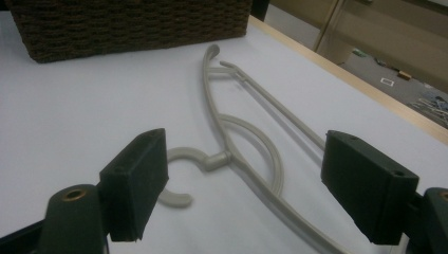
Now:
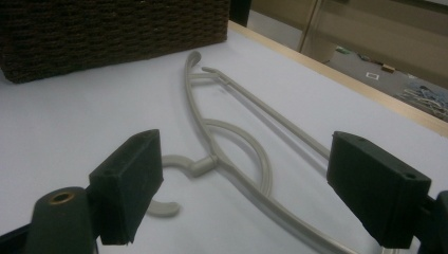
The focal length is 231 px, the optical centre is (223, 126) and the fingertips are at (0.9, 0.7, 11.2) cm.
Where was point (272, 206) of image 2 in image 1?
[281, 206]
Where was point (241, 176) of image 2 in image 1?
[253, 174]
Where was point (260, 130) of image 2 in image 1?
[274, 130]
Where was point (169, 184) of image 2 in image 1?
[183, 176]
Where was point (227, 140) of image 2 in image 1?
[241, 137]
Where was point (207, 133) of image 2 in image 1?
[222, 129]
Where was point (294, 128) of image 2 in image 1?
[306, 130]
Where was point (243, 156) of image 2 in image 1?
[256, 154]
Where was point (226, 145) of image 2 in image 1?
[240, 142]
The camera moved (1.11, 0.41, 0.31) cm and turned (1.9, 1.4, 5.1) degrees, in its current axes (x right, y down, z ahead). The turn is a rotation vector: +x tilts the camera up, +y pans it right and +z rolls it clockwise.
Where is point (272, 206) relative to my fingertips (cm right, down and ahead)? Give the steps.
Same point in image 1: (281, 206)
Lens distortion: small
Corrected for the turn = (281, 206) rotated by (-1.9, -1.4, -5.1) degrees = (283, 209)
Parallax in x = 283 - 272 = 11 px
Pixels from centre = 283 - 223 = 60 px
Depth = (focal length × move right - pixels from centre × move ahead) / parallax = (231 × 1.11 - 60 × 0.31) / 11 = (256.41 - 18.6) / 11 = 237.81 / 11 = 21.6 cm
Right of the camera = (x - centre x) × depth / focal length = (272 - 223) × 21.6 / 231 = 4.6 cm
Down from the camera = (y - centre y) × depth / focal length = (206 - 126) × 21.6 / 231 = 7.5 cm
From the fingertips = (right, down, depth) - fingertips = (4.6, 7.5, 21.6) - (0.9, 0.7, 11.2) = (3.7, 6.8, 10.4) cm
Between the fingers? no
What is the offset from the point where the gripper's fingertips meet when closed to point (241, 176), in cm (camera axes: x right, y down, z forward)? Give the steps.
Same point in image 1: (253, 174)
Lens distortion: small
Corrected for the turn = (253, 174) rotated by (-1.9, -1.4, -5.1) degrees = (252, 179)
Parallax in x = 252 - 241 = 11 px
Pixels from centre = 252 - 223 = 29 px
Depth = (focal length × move right - pixels from centre × move ahead) / parallax = (231 × 1.11 - 29 × 0.31) / 11 = (256.41 - 8.99) / 11 = 247.42 / 11 = 22.5 cm
Right of the camera = (x - centre x) × depth / focal length = (241 - 223) × 22.5 / 231 = 1.8 cm
Down from the camera = (y - centre y) × depth / focal length = (176 - 126) × 22.5 / 231 = 4.9 cm
From the fingertips = (right, down, depth) - fingertips = (1.8, 4.9, 22.5) - (0.9, 0.7, 11.2) = (0.9, 4.2, 11.3) cm
Between the fingers? no
